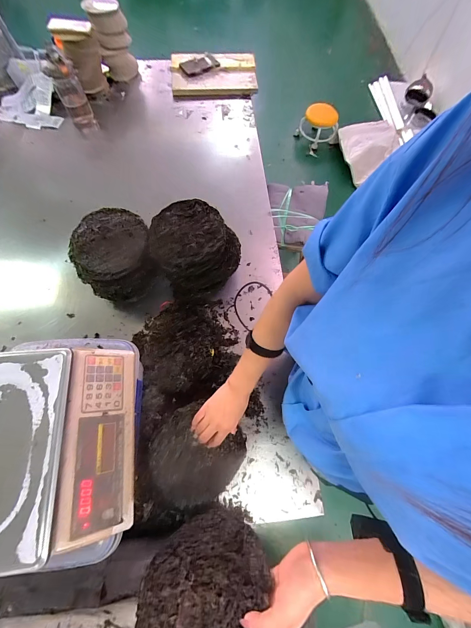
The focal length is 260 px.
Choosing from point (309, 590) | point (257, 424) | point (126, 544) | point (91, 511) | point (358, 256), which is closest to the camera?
point (358, 256)

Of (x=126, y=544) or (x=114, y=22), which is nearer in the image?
(x=126, y=544)

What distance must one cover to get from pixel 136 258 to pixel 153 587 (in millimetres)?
654

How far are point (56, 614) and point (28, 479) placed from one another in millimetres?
243

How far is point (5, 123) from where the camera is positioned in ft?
3.80

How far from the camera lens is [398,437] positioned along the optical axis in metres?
0.21

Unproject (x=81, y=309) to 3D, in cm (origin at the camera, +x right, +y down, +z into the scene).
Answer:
(-48.2, -1.4, 82.9)

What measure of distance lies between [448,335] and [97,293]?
841mm

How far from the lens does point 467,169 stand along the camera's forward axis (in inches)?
7.43

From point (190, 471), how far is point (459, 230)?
609mm

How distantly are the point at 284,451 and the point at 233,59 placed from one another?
1694mm

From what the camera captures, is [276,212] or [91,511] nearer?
[91,511]

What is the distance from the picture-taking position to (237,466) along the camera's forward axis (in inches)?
23.05

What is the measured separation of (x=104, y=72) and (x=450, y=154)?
1675 mm

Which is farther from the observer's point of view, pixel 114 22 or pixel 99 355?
pixel 114 22

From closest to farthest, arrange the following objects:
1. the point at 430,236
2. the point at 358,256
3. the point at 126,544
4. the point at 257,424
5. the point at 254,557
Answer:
the point at 430,236 < the point at 358,256 < the point at 254,557 < the point at 126,544 < the point at 257,424

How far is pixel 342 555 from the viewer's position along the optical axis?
32.3 cm

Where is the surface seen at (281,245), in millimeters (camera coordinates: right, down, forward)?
(218, -319, 1237)

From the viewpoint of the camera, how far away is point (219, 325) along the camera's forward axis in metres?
0.82

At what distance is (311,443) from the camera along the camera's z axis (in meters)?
0.47

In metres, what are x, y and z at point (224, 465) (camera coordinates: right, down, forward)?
(-0.024, 0.333, 0.581)

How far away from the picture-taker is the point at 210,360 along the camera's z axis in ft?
2.48

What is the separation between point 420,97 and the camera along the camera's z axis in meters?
2.03
